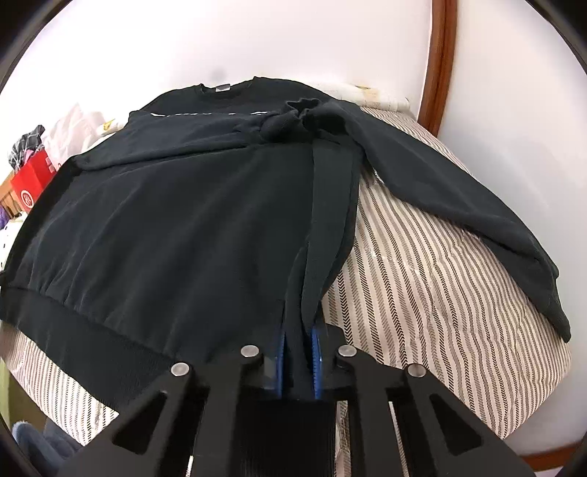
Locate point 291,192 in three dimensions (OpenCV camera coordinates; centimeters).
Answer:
(-0.4, -4.8, 19.7)

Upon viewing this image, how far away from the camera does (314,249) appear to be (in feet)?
0.490

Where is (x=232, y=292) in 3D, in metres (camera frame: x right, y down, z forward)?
(-0.041, 0.029, 0.140)

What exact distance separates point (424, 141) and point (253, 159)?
1.103 ft

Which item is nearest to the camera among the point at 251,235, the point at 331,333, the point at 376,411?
the point at 376,411

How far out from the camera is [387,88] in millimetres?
531

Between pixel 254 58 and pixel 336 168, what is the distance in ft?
1.802

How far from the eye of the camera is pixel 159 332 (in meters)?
0.122

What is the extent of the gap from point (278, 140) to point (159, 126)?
0.233m

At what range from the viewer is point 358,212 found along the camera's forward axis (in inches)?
8.02

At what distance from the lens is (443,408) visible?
4.7 centimetres

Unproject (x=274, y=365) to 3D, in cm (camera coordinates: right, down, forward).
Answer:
(-0.8, 4.4, 7.6)

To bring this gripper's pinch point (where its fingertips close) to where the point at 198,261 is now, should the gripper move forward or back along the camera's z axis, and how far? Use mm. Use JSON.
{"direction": "forward", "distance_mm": 25}

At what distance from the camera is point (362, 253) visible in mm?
175

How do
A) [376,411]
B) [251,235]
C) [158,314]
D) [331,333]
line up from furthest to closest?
[251,235]
[158,314]
[331,333]
[376,411]

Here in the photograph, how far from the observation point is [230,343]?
0.124 meters

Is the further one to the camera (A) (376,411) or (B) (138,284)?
(B) (138,284)

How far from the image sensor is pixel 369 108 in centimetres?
47.0

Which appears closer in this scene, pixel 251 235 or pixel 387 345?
pixel 387 345

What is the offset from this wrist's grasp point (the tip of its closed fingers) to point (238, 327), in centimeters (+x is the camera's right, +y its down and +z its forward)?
(-3.7, 1.2, 0.1)

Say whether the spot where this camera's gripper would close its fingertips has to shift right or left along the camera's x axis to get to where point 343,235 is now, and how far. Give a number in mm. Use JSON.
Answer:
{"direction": "right", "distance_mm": 34}

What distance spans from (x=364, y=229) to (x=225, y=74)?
607 millimetres

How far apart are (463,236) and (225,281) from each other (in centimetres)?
22.9

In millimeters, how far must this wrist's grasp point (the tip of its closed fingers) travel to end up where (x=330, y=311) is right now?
28

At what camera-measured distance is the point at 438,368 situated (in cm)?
11.6

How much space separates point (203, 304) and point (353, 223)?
126 mm

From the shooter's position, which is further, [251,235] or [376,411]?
[251,235]
